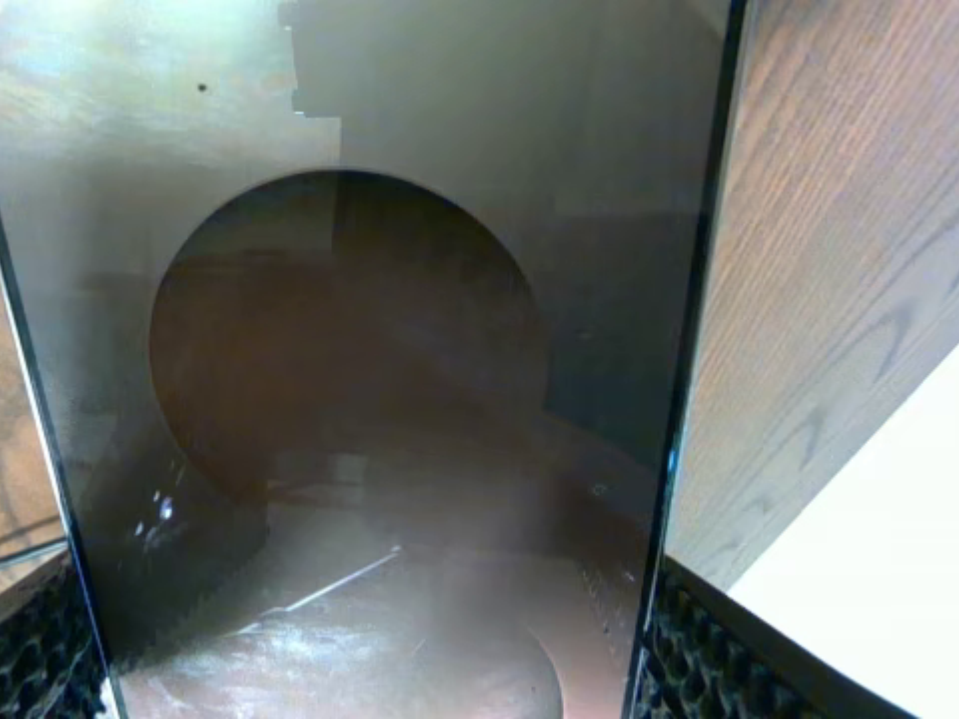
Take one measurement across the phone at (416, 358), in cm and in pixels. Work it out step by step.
Real size ≈ 8.0 cm
Edge pixels: (22, 358), (692, 358)
Apparent size = 692 - 22 = 670 px
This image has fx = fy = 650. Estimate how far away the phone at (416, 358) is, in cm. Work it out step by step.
Depth = focal length * real size / apparent size = 650 * 8.0 / 670 = 7.8 cm
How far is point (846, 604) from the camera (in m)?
0.62
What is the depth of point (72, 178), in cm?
7.1
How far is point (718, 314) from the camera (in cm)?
33.6
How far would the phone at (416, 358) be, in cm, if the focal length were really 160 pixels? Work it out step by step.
Depth = focal length * real size / apparent size = 160 * 8.0 / 670 = 1.9 cm
